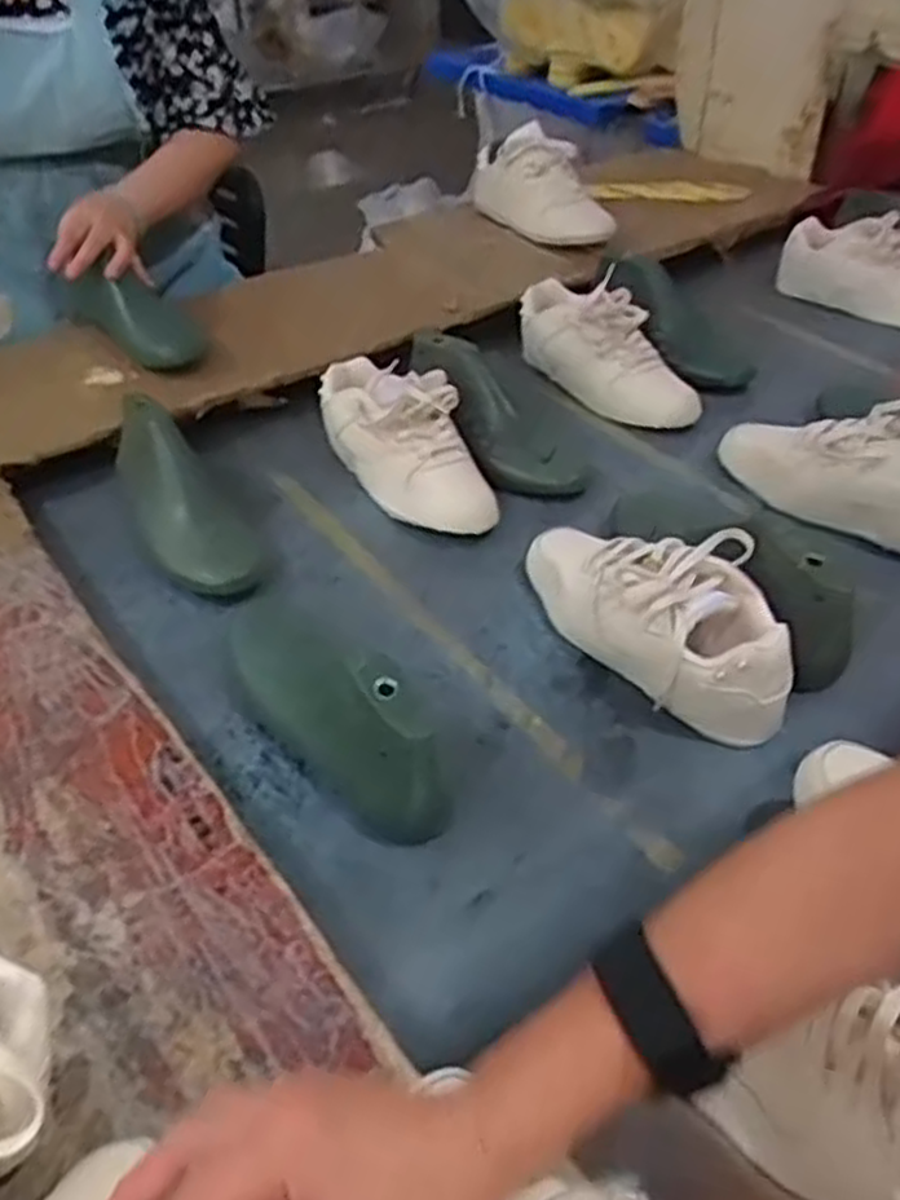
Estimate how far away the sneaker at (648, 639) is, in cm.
73.9
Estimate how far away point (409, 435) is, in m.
0.884
